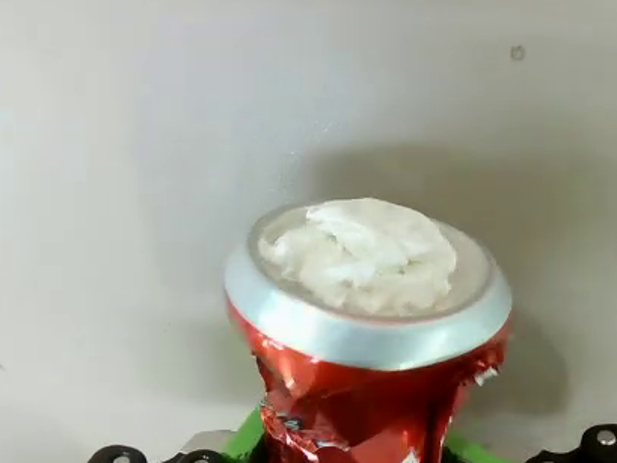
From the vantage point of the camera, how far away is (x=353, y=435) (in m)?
0.10

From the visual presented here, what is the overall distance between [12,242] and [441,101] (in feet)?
0.44

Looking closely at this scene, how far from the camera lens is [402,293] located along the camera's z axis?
95 mm

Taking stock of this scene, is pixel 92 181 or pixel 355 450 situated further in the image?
pixel 92 181

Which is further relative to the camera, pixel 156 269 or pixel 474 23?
pixel 156 269

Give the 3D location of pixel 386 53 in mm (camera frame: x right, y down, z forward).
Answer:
(18, -42, 125)

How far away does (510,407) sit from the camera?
0.496ft

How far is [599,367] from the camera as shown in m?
0.14

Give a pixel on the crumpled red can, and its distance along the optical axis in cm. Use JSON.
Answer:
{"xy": [358, 444], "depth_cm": 10.2}

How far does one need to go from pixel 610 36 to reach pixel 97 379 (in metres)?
0.18

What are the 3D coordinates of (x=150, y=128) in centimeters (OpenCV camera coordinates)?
(-4.2, -2.7, 13.9)

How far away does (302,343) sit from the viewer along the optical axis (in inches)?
3.67

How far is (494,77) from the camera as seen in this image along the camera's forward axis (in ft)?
0.40

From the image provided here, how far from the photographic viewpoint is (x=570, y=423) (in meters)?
0.15

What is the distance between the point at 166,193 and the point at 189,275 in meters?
0.02

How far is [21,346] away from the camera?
0.17m

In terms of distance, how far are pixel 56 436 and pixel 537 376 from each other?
17.1 cm

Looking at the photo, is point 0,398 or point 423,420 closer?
point 423,420
